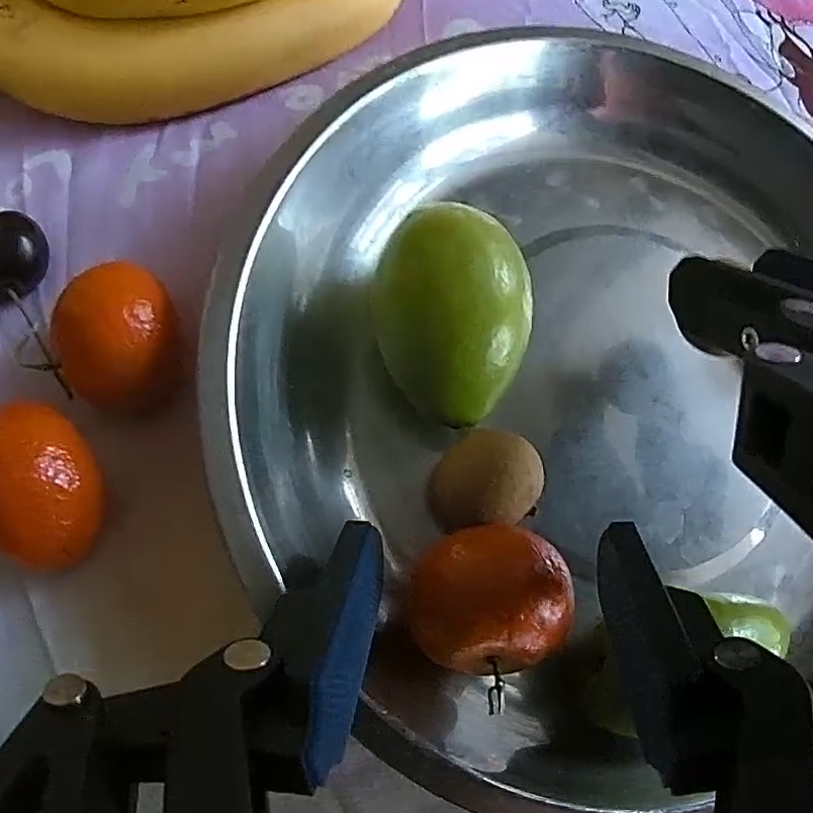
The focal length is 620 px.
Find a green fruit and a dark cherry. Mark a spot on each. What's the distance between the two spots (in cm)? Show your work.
Green fruit: at (451, 294), depth ≈ 14.0 cm
Dark cherry: at (8, 253), depth ≈ 13.4 cm
Difference across the image ≈ 12.7 cm
Depth difference = 14.0 − 13.4 = 0.6 cm
Total distance = √(difference across the image² + depth difference²) = √(12.7² + 0.6²) = 12.7 cm
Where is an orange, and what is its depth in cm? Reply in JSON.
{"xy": [30, 477], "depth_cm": 10.8}
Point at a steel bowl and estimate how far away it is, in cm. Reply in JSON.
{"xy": [620, 158], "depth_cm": 20.6}
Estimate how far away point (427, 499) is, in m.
0.153
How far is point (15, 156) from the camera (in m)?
0.156
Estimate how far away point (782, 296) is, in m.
0.114
